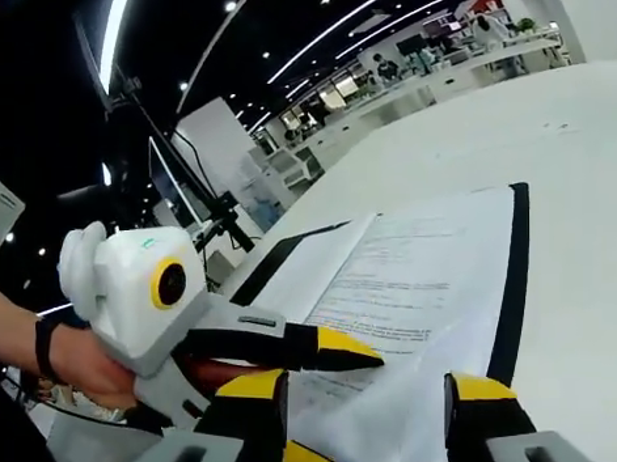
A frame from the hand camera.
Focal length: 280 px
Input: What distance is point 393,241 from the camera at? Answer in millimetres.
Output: 287 millimetres
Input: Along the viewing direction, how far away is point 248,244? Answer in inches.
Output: 31.6 inches
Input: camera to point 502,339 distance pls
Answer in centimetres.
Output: 12.6 centimetres
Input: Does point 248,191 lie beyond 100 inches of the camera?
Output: Yes
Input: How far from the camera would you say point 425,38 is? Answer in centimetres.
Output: 412.9 centimetres
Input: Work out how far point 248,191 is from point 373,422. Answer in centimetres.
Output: 444.5 centimetres
